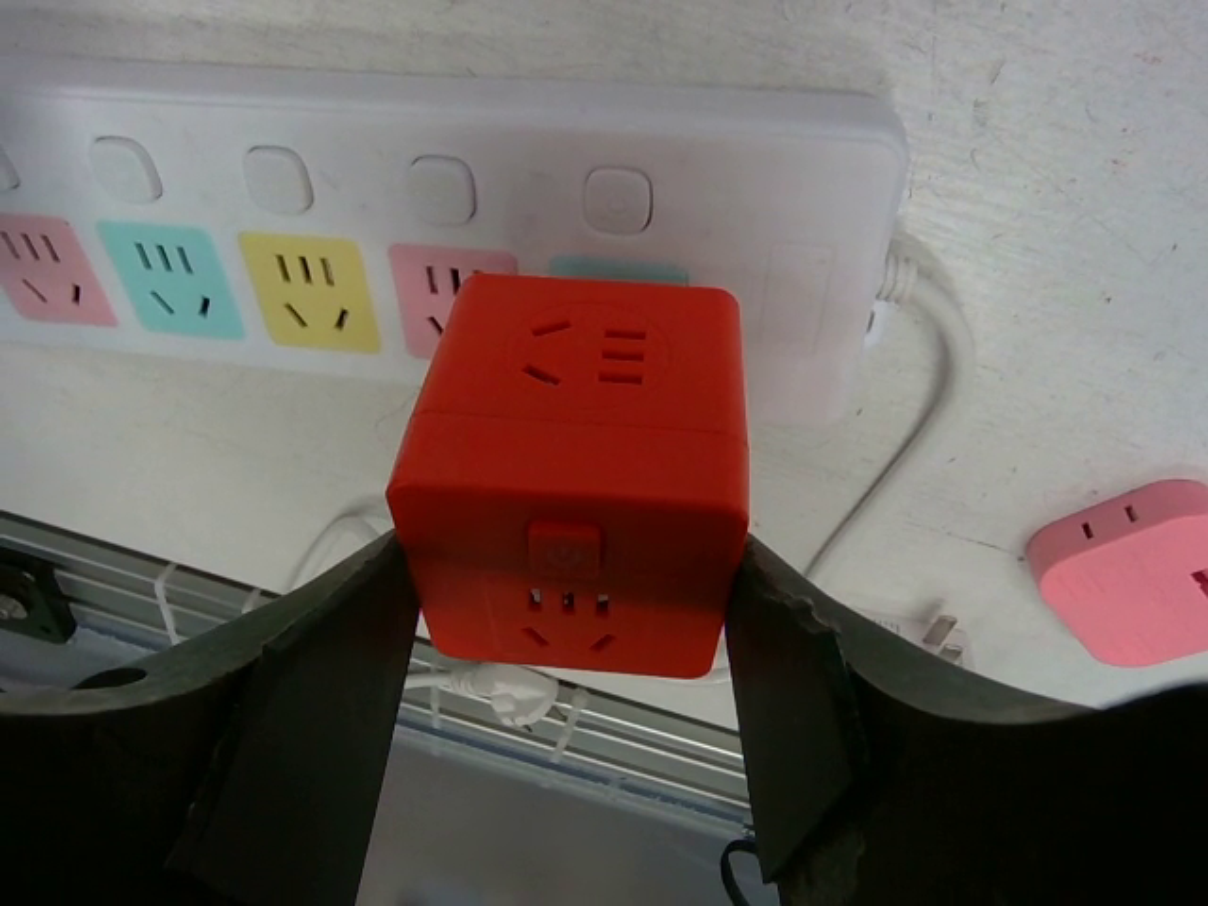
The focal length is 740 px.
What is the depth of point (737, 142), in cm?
15.4
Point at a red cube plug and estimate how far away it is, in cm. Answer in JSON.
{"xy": [576, 495], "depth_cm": 11.7}
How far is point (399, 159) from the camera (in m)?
0.17
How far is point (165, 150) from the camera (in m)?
0.18
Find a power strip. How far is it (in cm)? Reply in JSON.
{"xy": [455, 189], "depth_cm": 17.2}
